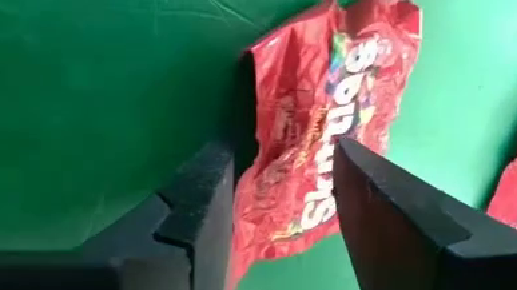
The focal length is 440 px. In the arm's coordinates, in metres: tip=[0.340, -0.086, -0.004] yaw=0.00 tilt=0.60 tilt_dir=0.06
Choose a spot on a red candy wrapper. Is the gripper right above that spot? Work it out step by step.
Red candy wrapper: at (323, 139)
Spot straight below the gripper: (292, 161)
Error right in the picture ≈ 0.006 m
Error up in the picture ≈ 0.006 m
Picture right, in the arm's axes = (cos(yaw), sin(yaw)) = (cos(0.00), sin(0.00)) = (1.000, 0.000)
Picture up, in the arm's axes = (-sin(yaw), cos(yaw)) = (0.000, 1.000)
Move = error right × picture right + error up × picture up = 0.006 × (1.000, 0.000) + 0.006 × (0.000, 1.000) = (0.006, 0.006) m
New position = tip + move = (0.340, -0.086) + (0.006, 0.006) = (0.346, -0.080) m
Length of the move = √(0.006² + 0.006²) = 0.008 m
Lined up (within 0.02 m)? 0.008 < 0.02, so yes
